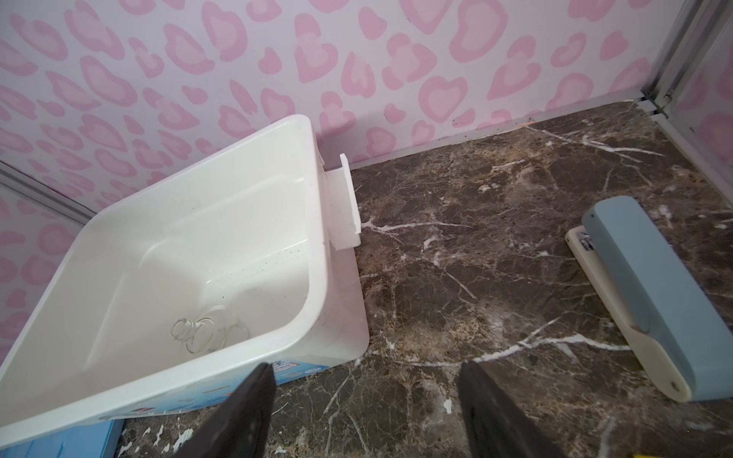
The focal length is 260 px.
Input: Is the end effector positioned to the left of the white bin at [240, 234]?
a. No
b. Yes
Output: a
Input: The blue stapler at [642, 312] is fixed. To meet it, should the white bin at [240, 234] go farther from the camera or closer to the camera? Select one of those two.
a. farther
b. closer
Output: b
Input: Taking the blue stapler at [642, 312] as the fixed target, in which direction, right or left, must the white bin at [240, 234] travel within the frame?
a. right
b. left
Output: a
